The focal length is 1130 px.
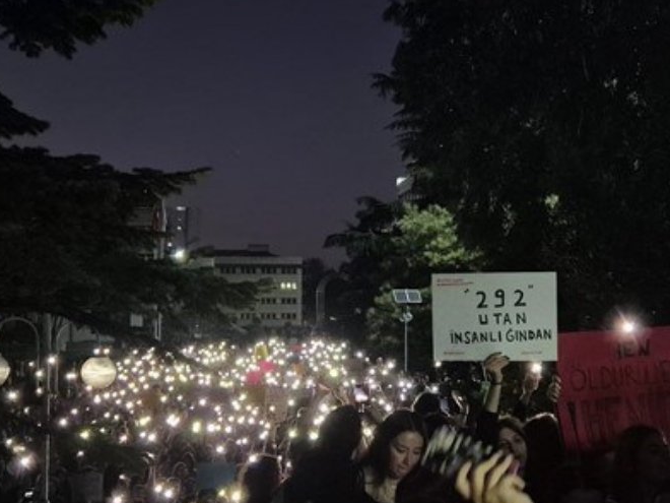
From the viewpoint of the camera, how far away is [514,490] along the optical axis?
3248 millimetres

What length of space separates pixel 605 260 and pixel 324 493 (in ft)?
57.3

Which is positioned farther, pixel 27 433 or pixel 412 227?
pixel 412 227

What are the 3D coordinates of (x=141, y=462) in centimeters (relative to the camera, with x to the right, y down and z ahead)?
(-246, 270, 1459)

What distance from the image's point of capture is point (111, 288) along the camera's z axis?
1354 cm

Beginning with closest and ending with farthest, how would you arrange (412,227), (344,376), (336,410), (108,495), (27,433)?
(336,410) < (108,495) < (27,433) < (344,376) < (412,227)

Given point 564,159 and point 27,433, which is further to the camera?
point 564,159

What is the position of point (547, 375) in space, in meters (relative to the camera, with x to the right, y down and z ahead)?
(3.89, 2.27, 20.45)

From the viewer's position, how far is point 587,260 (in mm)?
22708

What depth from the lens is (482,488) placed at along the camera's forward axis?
3.25 meters

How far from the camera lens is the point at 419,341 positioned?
36.9 metres

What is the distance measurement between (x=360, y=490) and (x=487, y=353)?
526cm

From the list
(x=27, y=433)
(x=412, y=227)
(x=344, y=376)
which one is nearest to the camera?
(x=27, y=433)

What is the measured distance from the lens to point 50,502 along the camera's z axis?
41.8ft

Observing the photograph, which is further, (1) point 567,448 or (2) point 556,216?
(2) point 556,216

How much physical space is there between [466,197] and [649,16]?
5861 millimetres

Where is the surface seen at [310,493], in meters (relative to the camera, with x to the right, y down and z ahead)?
(-0.12, 1.20, 5.60)

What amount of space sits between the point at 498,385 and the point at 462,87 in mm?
18149

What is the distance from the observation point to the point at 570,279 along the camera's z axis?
22791 millimetres

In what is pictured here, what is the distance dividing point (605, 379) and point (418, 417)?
7.55ft

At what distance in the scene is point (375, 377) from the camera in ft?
90.5

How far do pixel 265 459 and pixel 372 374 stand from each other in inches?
785

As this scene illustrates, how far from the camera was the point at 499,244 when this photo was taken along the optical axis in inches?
999
